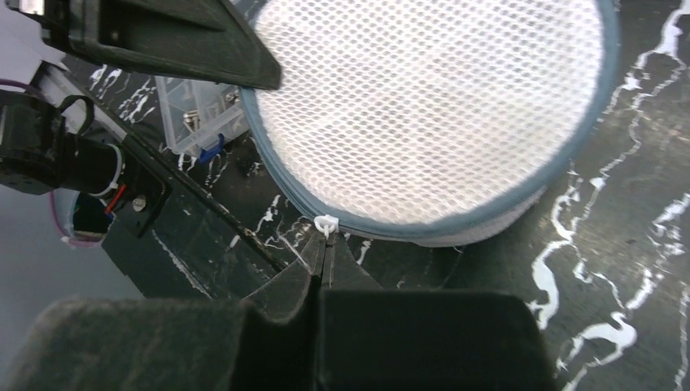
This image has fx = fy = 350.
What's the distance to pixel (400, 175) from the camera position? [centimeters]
15.4 centimeters
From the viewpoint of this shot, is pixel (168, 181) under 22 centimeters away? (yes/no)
No
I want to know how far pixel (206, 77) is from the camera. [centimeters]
16.8 centimeters
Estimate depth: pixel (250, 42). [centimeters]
16.9 centimeters
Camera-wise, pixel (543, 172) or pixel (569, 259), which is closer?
Pixel (543, 172)
